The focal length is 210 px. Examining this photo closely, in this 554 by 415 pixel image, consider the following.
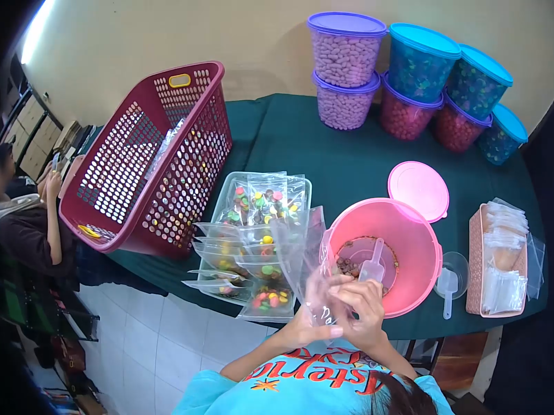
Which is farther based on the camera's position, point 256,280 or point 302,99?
point 302,99

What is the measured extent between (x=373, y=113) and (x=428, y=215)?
40.3 cm

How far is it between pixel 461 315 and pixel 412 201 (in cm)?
36.8

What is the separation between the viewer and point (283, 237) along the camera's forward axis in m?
0.457

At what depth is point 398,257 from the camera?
17.66 inches

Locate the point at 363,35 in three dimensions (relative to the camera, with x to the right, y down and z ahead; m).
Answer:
(0.186, -0.404, 0.343)

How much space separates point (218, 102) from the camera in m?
0.520

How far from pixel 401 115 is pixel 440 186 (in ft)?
0.793

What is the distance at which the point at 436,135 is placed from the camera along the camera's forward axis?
21.98 inches

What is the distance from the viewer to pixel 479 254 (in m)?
0.347

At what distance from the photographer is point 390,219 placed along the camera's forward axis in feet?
1.642

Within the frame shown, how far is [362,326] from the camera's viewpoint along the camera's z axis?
8.47 inches

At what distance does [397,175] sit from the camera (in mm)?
532

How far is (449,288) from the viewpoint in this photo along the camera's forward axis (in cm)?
37.7

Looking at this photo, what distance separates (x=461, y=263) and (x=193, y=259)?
0.739 meters

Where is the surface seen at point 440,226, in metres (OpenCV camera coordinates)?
(0.449, 0.056, 0.460)

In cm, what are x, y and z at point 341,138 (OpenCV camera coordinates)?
(20.5, -22.3, 63.4)

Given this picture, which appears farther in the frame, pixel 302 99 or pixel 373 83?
pixel 302 99

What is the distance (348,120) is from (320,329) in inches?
23.54

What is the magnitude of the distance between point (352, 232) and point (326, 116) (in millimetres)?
378
